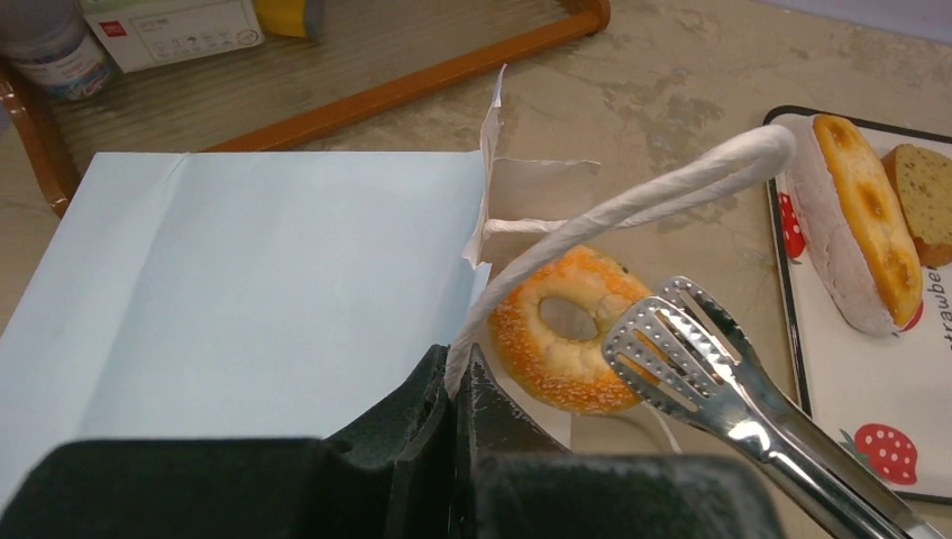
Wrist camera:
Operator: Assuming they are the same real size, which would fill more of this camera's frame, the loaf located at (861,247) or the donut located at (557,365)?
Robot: The donut.
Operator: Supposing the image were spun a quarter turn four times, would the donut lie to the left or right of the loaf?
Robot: Left.
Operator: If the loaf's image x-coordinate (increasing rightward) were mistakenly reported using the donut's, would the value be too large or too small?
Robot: Too small.
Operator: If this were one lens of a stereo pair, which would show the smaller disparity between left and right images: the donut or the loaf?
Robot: The loaf.
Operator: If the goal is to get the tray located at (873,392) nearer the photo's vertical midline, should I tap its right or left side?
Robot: Right.
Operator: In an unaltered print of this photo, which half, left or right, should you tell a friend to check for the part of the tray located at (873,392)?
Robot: Right.
